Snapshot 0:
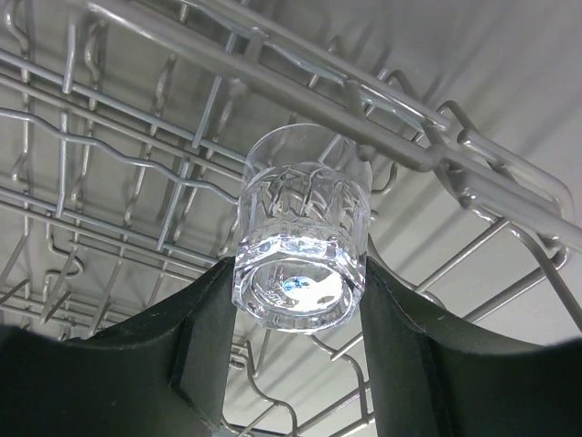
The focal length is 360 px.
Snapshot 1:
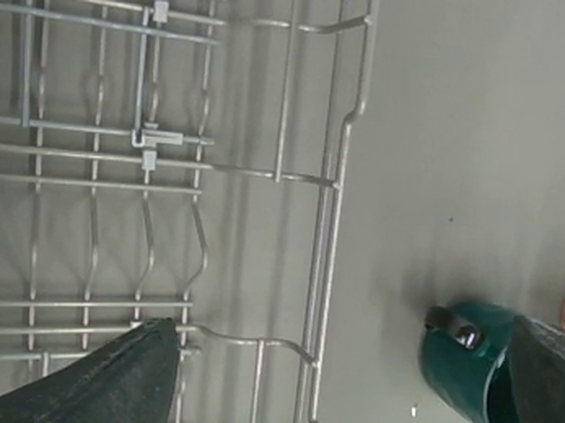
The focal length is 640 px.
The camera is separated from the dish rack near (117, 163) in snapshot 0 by 7.6 in.
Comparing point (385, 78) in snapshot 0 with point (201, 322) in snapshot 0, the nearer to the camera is point (201, 322) in snapshot 0.
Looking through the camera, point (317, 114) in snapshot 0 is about 2.9 in away.
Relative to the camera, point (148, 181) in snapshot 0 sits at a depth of 7.9 in.
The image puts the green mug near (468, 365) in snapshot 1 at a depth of 16.2 in.
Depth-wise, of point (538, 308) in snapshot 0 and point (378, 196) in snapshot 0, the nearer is point (378, 196) in snapshot 0.
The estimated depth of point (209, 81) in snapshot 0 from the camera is 6.4 in.
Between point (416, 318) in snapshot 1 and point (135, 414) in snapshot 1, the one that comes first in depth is point (135, 414) in snapshot 1.
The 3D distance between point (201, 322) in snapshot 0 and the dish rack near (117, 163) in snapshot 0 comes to 5.3 in.
